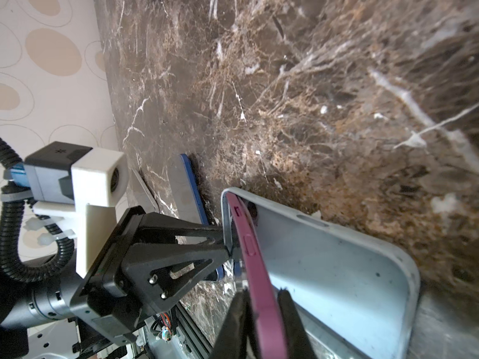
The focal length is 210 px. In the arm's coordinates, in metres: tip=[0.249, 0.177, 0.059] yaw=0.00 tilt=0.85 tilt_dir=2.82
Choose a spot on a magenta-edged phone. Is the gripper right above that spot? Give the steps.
Magenta-edged phone: pixel (265, 307)
Where the gripper would land: (324, 256)
Error right in the picture ≈ 0.017 m (as if seen from straight overhead; perspective puts the point's pixel left of the landing spot)
Error up in the picture ≈ 0.018 m (as if seen from straight overhead; perspective puts the point's pixel below the landing spot)
Picture right, in the arm's axes = (cos(yaw), sin(yaw)) = (cos(0.00), sin(0.00)) = (1.000, 0.000)
Picture up, in the arm's axes = (-sin(yaw), cos(yaw)) = (0.000, 1.000)
Move = error right * picture right + error up * picture up = 0.017 * (1.000, 0.000) + 0.018 * (0.000, 1.000) = (0.017, 0.018) m
Goal = tip + move = (0.249, 0.177) + (0.017, 0.018) = (0.266, 0.195) m
Distance to move = sqrt(0.017^2 + 0.018^2) = 0.025 m
Lined up (within 0.02 m)? 0.025 >= 0.02, so no
